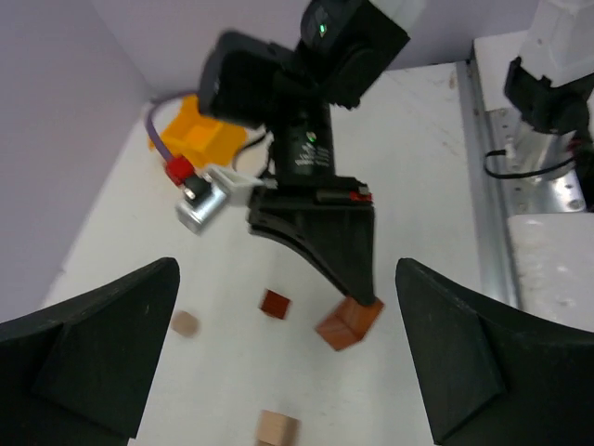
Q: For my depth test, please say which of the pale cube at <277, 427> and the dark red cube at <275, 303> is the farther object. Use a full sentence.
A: In terms of distance to the camera, between the pale cube at <277, 427> and the dark red cube at <275, 303> the larger belongs to the dark red cube.
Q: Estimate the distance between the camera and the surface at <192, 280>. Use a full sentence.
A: The estimated depth of the surface at <192, 280> from the camera is 56.2 cm.
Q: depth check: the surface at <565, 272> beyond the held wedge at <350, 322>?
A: yes
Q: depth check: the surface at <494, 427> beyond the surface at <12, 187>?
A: no
